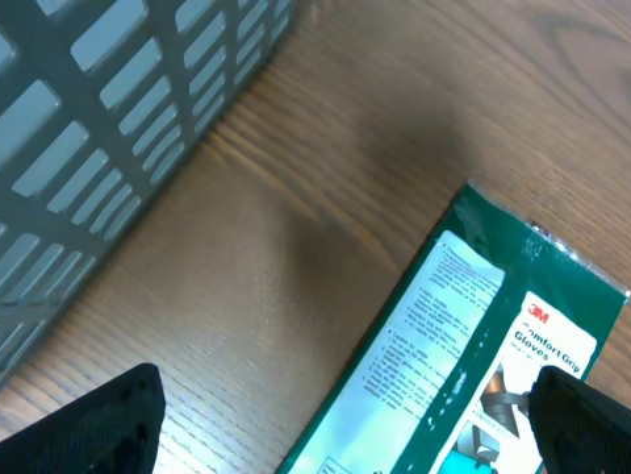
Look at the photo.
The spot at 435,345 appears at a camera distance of 10.3 in.
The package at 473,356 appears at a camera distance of 10.3 in.
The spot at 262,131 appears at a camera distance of 11.6 in.
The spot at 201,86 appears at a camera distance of 7.9 in.
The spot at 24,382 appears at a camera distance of 9.8 in.
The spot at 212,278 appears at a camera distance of 10.6 in.
